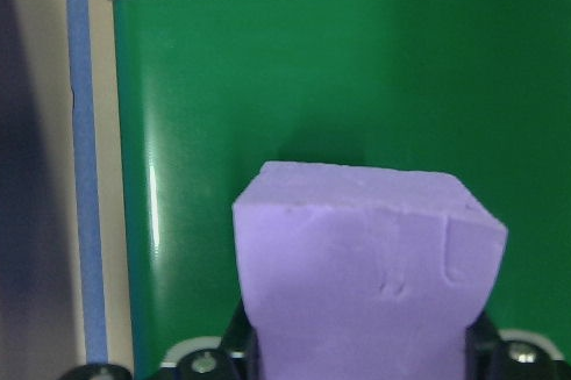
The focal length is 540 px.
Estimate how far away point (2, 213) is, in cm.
24.8
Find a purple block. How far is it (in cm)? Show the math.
Pixel: (368, 264)
Endpoints: (240, 276), (495, 276)
Apparent size = 495 - 240 = 255 px
Real size ≈ 5.9 cm
Depth = focal length * real size / apparent size = 540 * 5.9 / 255 = 12.5 cm
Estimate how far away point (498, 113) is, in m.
0.195
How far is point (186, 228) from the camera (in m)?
0.186
